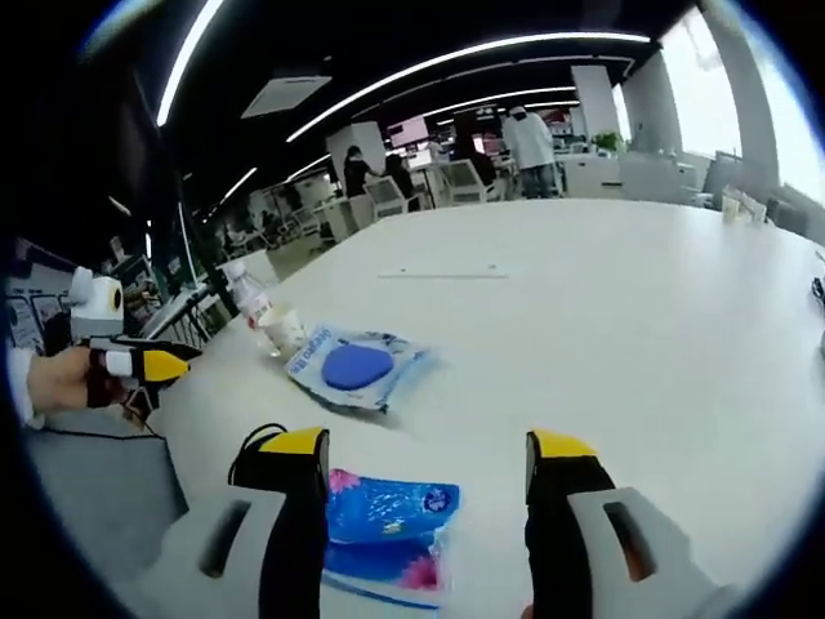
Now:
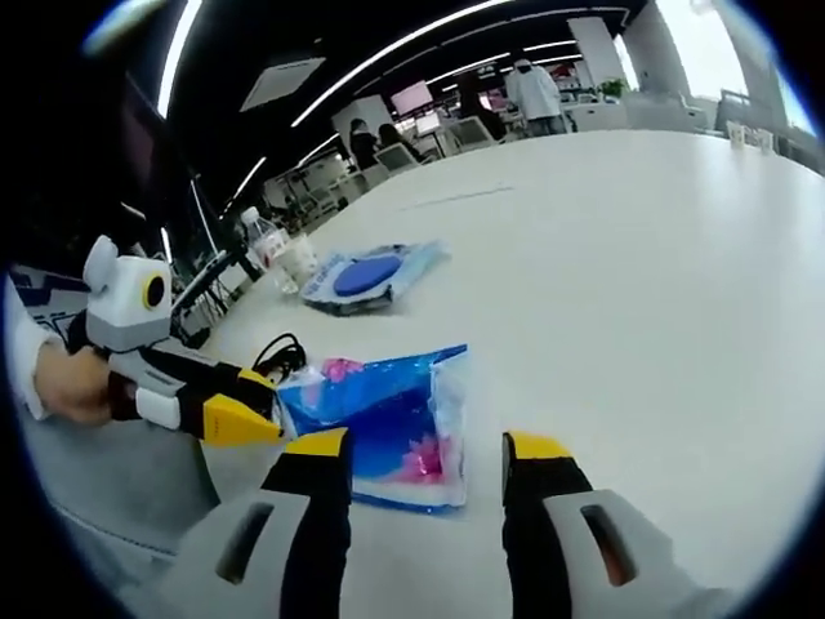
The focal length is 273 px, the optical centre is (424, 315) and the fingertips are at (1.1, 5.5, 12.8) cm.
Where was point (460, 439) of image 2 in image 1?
[451, 565]
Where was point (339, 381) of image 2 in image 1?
[338, 492]
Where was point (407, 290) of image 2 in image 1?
[401, 401]
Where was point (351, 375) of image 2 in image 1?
[349, 490]
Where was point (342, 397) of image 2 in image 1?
[342, 513]
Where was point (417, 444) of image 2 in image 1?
[413, 562]
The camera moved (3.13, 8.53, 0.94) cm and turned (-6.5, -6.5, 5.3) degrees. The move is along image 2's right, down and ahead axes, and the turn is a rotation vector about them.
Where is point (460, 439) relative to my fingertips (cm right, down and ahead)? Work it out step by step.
Same point in image 1: (451, 565)
Lens distortion: too large to triangulate
Depth ~ 13.2 cm
Right of the camera ~ 1.9 cm
Down from the camera ~ 6.5 cm
Offset = (right, down, depth) - fingertips = (1.9, 6.5, 13.2) - (1.1, 5.5, 12.8) = (0.8, 1.0, 0.4) cm
Is that point where the fingertips would close? yes
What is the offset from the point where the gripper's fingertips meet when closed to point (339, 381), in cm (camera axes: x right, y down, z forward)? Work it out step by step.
Same point in image 1: (338, 492)
Lens distortion: too large to triangulate
Depth ~ 19.1 cm
Right of the camera ~ -6.3 cm
Down from the camera ~ 4.9 cm
Offset = (right, down, depth) - fingertips = (-6.3, 4.9, 19.1) - (1.1, 5.5, 12.8) = (-7.4, -0.6, 6.3) cm
Is that point where the fingertips would close? no
